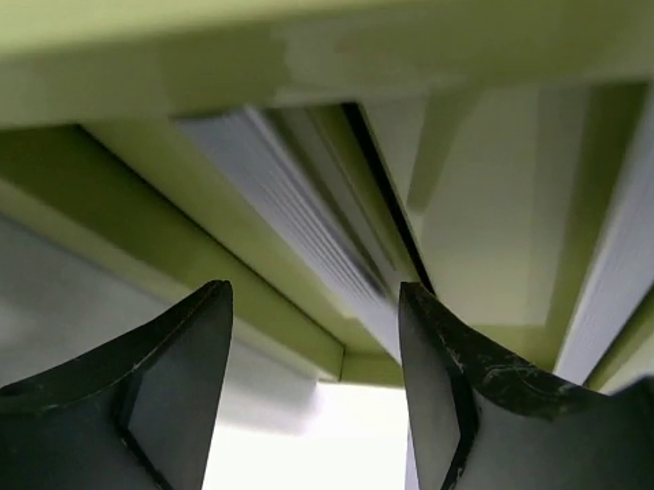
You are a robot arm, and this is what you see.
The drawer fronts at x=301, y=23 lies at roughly 5.5 cm from the camera.
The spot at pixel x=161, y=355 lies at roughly 9.1 cm from the camera.
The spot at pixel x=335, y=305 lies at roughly 23.0 cm from the camera.
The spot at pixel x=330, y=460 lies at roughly 34.8 cm from the camera.
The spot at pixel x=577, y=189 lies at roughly 10.9 cm from the camera.
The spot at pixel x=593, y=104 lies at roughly 8.4 cm from the camera.
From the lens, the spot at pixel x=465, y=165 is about 10.7 cm away.
